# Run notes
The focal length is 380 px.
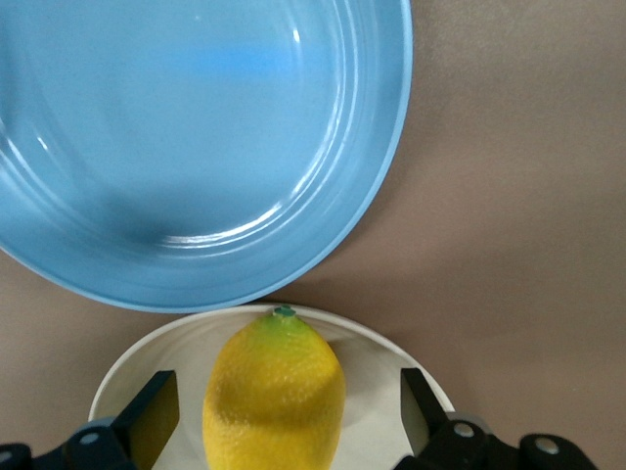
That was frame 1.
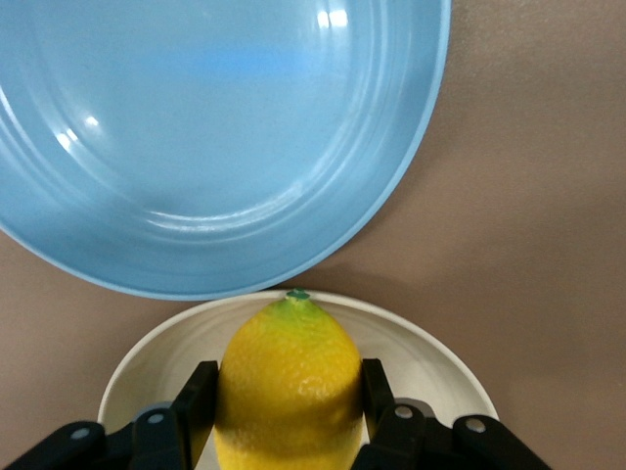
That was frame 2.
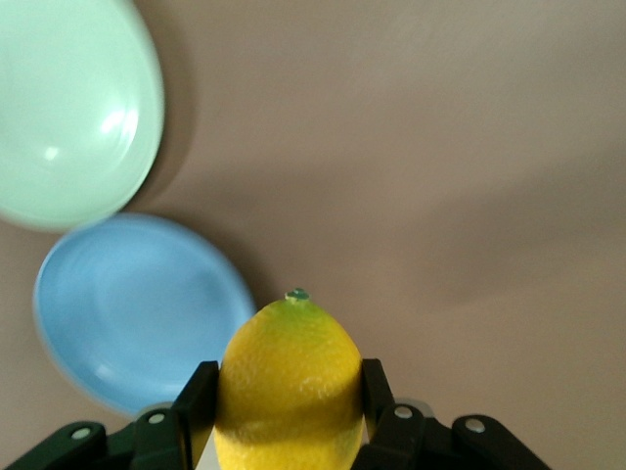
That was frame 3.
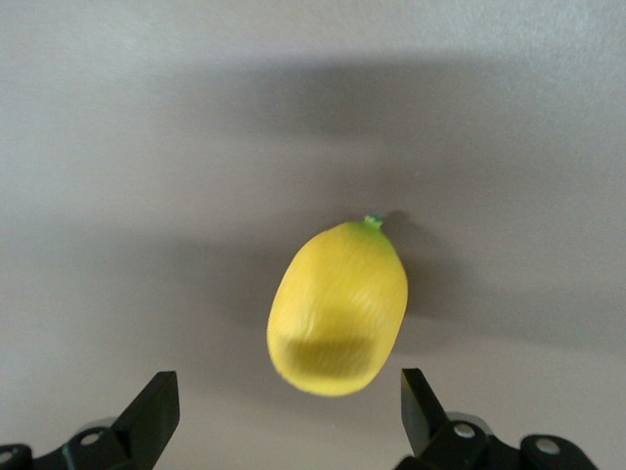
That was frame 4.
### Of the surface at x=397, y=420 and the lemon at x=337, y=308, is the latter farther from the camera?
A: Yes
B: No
B: No

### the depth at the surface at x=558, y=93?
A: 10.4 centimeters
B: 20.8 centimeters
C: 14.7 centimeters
C: 14.7 centimeters

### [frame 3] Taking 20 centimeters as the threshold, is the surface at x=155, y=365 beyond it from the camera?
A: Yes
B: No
A: Yes

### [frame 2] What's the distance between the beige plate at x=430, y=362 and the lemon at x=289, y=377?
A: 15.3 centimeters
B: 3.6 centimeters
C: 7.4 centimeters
C: 7.4 centimeters

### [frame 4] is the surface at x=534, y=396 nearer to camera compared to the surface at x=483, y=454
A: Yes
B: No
B: No

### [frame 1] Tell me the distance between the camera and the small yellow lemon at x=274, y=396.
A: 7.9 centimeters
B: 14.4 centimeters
B: 14.4 centimeters

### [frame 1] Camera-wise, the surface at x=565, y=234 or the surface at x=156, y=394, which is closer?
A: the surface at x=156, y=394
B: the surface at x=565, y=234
A: the surface at x=156, y=394

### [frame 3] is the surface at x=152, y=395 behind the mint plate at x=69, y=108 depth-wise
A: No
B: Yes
B: Yes

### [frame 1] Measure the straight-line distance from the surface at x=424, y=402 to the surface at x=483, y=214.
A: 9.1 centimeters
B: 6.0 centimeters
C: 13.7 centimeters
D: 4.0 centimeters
A: 9.1 centimeters

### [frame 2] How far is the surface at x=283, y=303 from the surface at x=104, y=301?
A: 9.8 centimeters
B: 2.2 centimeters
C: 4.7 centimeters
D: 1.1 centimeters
A: 9.8 centimeters

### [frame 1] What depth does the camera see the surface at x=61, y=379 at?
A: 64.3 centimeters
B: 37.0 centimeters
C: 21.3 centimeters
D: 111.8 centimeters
C: 21.3 centimeters

